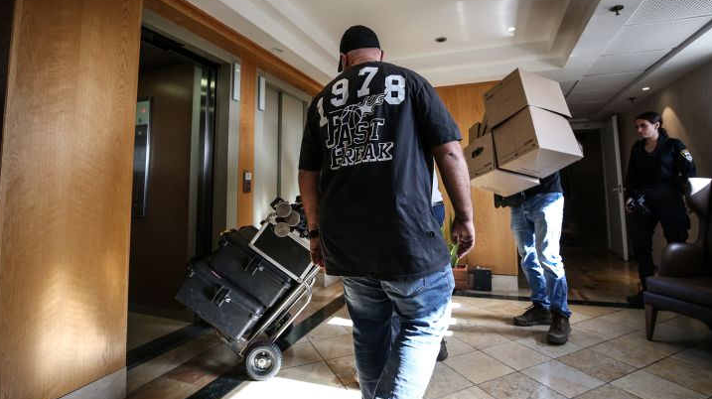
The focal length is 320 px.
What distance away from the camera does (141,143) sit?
299 centimetres

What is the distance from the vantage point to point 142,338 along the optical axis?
7.71 feet

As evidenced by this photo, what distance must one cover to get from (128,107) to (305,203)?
121 cm

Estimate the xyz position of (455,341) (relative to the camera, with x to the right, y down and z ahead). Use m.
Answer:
(0.68, 0.97, 2.14)

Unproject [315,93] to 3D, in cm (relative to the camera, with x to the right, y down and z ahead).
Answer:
(-52, -139, 418)

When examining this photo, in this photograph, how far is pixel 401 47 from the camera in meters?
3.59

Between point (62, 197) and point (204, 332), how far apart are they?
147 centimetres

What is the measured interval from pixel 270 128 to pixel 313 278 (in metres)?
2.25

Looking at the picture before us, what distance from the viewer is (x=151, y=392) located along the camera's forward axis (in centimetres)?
166

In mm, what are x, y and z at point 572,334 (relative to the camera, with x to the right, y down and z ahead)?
(1526, 953, 2175)

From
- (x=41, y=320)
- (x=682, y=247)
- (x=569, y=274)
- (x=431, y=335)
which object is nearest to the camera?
(x=431, y=335)

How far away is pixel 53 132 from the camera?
1388 millimetres

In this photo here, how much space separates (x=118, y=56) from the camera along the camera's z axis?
1.64 metres

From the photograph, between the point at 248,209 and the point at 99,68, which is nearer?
the point at 99,68

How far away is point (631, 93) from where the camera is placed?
4.21m

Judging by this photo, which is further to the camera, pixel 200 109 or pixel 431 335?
pixel 200 109

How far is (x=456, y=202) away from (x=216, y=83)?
2.62 m

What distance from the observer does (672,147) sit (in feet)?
8.52

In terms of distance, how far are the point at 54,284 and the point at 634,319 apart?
367 cm

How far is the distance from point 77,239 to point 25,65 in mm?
734

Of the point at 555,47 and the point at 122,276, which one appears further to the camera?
the point at 555,47

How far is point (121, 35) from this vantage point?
1.66 metres

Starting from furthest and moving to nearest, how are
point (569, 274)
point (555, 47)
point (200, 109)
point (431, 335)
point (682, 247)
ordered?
point (569, 274)
point (555, 47)
point (200, 109)
point (682, 247)
point (431, 335)
